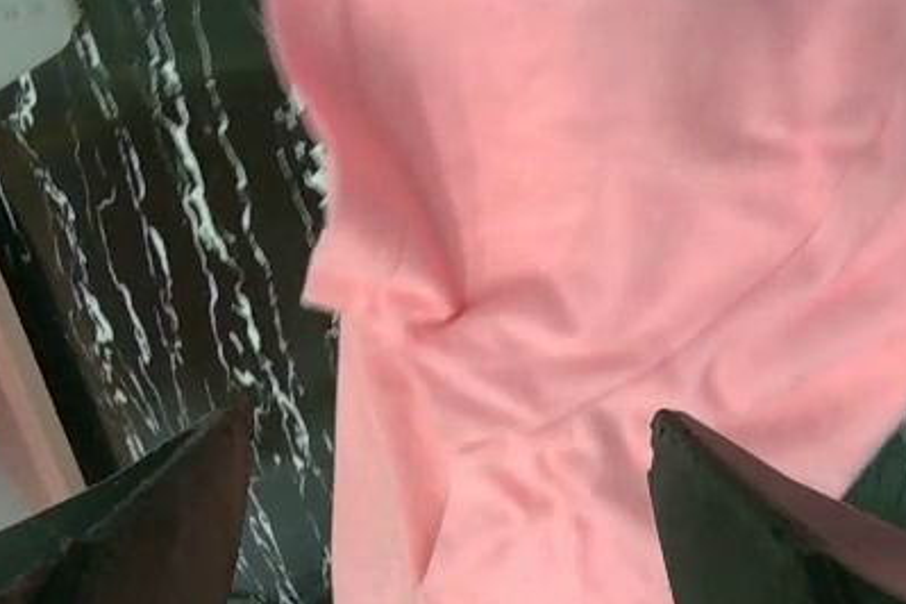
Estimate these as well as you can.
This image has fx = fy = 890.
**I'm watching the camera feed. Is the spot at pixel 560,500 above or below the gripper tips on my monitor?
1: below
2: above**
1

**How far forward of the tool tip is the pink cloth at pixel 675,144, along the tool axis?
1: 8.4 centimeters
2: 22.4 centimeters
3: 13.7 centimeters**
1

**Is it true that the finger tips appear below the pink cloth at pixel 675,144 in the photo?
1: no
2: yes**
2

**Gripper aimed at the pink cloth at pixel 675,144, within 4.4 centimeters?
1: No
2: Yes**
1

